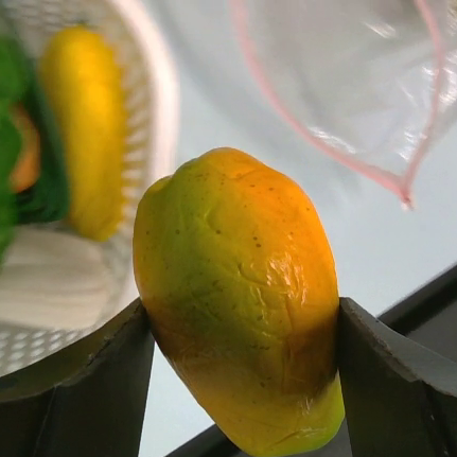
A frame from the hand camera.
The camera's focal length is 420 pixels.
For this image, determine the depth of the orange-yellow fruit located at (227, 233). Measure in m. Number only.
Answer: 0.112
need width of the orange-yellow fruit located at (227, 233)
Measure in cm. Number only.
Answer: 5.9
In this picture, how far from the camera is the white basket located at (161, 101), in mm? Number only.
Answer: 216
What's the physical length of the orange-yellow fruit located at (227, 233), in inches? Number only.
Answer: 3.8
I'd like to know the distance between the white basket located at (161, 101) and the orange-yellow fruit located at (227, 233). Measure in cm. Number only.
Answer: 13.3
